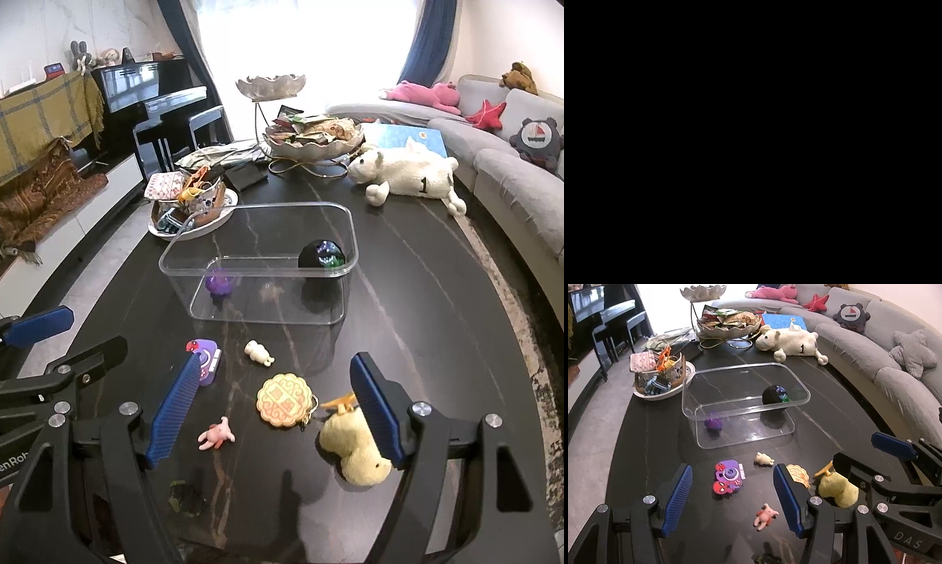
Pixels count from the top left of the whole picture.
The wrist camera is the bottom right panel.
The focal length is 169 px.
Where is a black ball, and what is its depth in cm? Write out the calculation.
Location: (774, 394)
Edges: (762, 396), (787, 392)
Apparent span = sqrt((787 - 762)**2 + (396 - 392)**2) = 25 px
Actual span ~ 5.7 cm
Distance = focal length * actual span / apparent span = 169 * 5.7 / 25 = 38.5 cm
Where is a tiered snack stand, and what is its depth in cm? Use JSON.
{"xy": [726, 323], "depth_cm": 57.3}
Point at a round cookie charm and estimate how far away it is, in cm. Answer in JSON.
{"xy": [798, 474], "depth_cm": 26.7}
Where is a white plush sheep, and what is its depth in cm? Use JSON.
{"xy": [792, 344], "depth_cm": 57.6}
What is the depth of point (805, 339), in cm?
58.2
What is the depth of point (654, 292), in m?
1.768
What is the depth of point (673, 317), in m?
2.167
